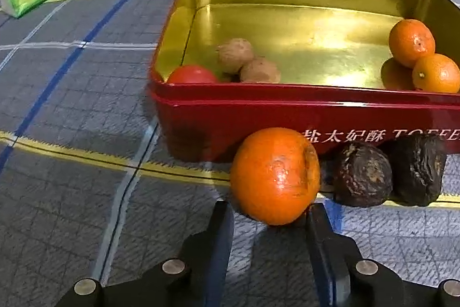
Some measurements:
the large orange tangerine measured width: 3.8 centimetres
